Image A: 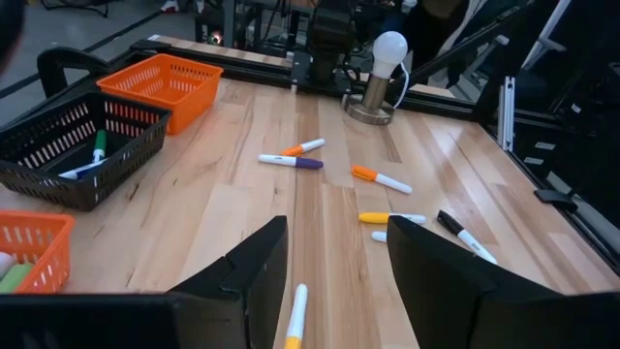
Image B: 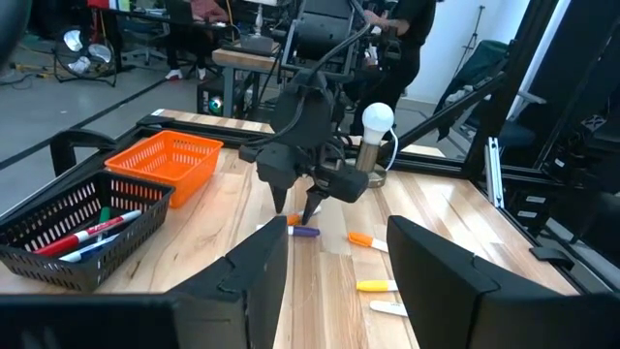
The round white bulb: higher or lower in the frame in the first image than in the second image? higher
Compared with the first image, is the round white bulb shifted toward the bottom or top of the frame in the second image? bottom
